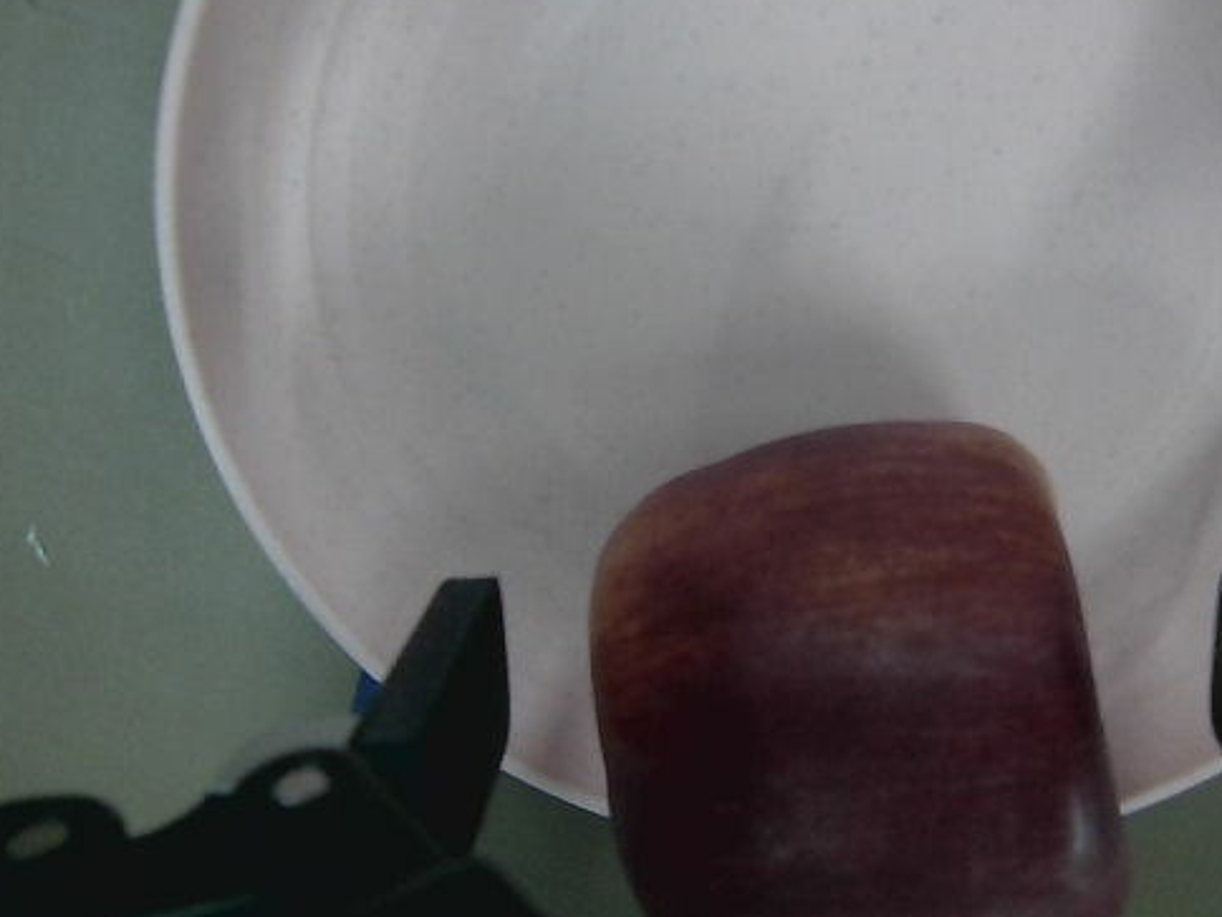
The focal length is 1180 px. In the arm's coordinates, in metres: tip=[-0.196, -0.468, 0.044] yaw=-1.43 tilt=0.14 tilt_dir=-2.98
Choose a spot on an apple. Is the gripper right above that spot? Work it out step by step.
Apple: at (854, 731)
Going straight down, the gripper lands at: (855, 611)
Error right in the picture ≈ -0.002 m
Error up in the picture ≈ 0.003 m
Picture right, in the arm's axes = (cos(yaw), sin(yaw)) = (cos(-1.43), sin(-1.43)) = (0.140, -0.990)
Picture up, in the arm's axes = (-sin(yaw), cos(yaw)) = (0.990, 0.140)
Move = error right * picture right + error up * picture up = -0.002 * (0.140, -0.990) + 0.003 * (0.990, 0.140) = (0.003, 0.002) m
Goal = tip + move = (-0.196, -0.468) + (0.003, 0.002) = (-0.193, -0.466) m
Length of the move = sqrt(0.003^2 + 0.002^2) = 0.004 m
Lined up (within 0.02 m)? 0.004 < 0.02, so yes
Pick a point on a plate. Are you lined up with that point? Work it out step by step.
Plate: at (667, 94)
Going straight down, the gripper lands at: (855, 611)
Error right in the picture ≈ -0.026 m
Error up in the picture ≈ 0.063 m
Picture right, in the arm's axes = (cos(yaw), sin(yaw)) = (cos(-1.43), sin(-1.43)) = (0.140, -0.990)
Picture up, in the arm's axes = (-sin(yaw), cos(yaw)) = (0.990, 0.140)
Move = error right * picture right + error up * picture up = -0.026 * (0.140, -0.990) + 0.063 * (0.990, 0.140) = (0.059, 0.035) m
Goal = tip + move = (-0.196, -0.468) + (0.059, 0.035) = (-0.137, -0.433) m
Length of the move = sqrt(0.059^2 + 0.035^2) = 0.069 m
Lined up (within 0.02 m)? 0.069 >= 0.02, so no
